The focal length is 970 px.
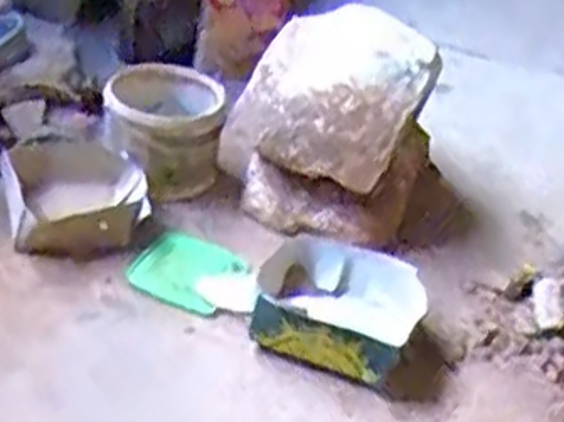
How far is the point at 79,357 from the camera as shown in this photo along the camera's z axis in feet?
3.607

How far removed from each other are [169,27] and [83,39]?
231mm

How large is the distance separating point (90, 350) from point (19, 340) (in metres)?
0.080

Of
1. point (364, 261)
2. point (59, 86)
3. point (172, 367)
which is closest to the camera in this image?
point (172, 367)

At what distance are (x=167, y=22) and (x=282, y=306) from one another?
32.92 inches

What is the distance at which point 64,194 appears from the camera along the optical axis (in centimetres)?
134.2

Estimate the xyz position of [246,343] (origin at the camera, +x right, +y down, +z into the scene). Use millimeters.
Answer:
(-43, 162, 1180)

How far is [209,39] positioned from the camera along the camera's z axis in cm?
162.8

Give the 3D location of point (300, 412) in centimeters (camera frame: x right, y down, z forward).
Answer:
(2.1, 23.0, 110.3)

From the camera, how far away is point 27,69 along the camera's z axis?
1517mm

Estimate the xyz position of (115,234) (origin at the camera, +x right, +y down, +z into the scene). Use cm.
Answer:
(-22.1, 3.1, 128.1)

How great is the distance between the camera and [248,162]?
4.570ft

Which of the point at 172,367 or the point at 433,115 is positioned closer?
the point at 172,367

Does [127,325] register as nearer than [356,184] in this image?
Yes

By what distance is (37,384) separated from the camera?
1.041 metres

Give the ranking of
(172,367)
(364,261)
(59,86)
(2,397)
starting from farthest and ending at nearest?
(59,86)
(364,261)
(172,367)
(2,397)

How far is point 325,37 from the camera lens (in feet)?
4.522

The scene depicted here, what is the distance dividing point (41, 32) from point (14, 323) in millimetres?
611

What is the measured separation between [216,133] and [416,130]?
0.325m

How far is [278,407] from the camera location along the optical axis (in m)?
1.101

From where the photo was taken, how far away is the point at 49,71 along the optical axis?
1560 millimetres

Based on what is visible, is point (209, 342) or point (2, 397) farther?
point (209, 342)

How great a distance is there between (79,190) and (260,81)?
0.301 m
